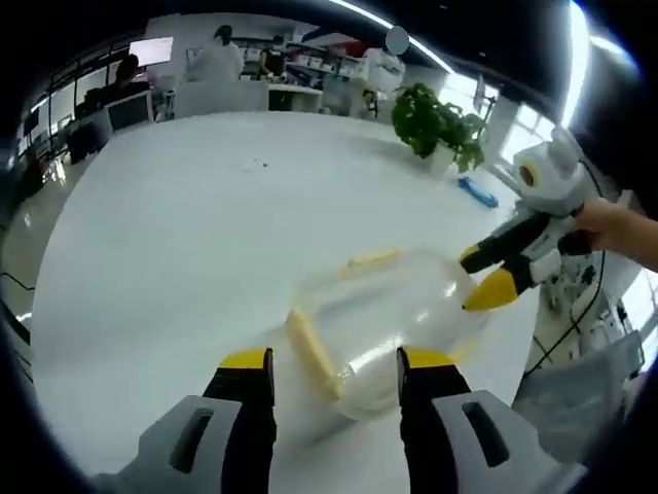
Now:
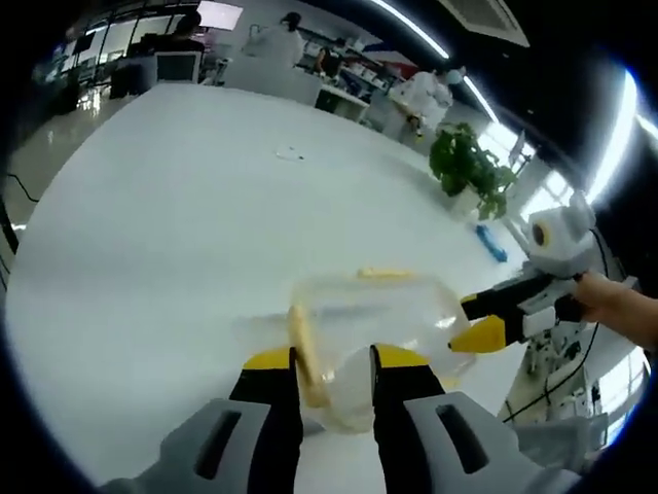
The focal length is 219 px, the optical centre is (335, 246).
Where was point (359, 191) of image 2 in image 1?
[331, 180]
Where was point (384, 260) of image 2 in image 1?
[371, 241]
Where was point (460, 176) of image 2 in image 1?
[427, 136]
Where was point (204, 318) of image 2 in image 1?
[214, 347]
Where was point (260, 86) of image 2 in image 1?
[211, 107]
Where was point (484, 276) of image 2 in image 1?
[479, 226]
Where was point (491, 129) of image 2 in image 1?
[450, 81]
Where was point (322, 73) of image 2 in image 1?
[269, 74]
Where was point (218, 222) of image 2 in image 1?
[202, 253]
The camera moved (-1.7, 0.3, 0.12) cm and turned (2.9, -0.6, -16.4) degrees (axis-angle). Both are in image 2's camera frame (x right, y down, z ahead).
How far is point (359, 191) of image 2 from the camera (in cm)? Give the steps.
Match in image 1: (331, 180)
Lens distortion: small
Without the rotation = (331, 180) rotated by (-2.9, 0.6, 16.4) degrees = (350, 194)
Shift in x = 350 − 359 = -9 px, too small to triangulate
Estimated depth ≈ 43.4 cm
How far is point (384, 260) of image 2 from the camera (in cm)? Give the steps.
Match in image 1: (371, 241)
Lens distortion: small
Without the rotation = (371, 241) rotated by (-2.9, 0.6, 16.4) degrees = (372, 263)
Shift in x = 372 − 384 = -12 px
Pixels from centre = 372 − 335 = 37 px
Depth = (focal length × move right − pixels from centre × move ahead) ÷ shift = (219 × (-1.7) − 37 × 0.12) ÷ (-12) = (-372.3 − 4.44) ÷ (-12) = -376.74 ÷ (-12) = 31.4 cm
